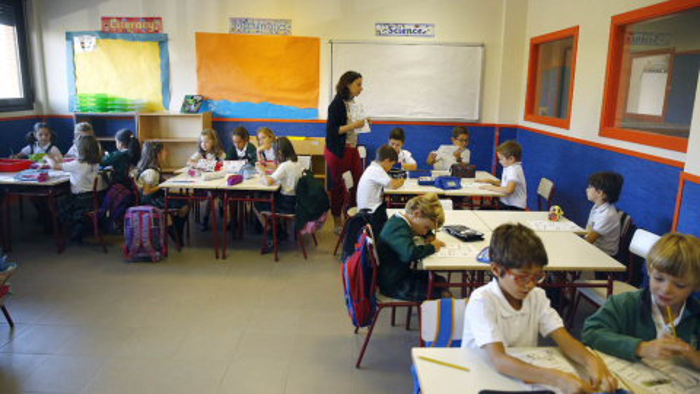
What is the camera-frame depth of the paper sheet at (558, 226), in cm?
347.7
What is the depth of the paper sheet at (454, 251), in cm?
286.5
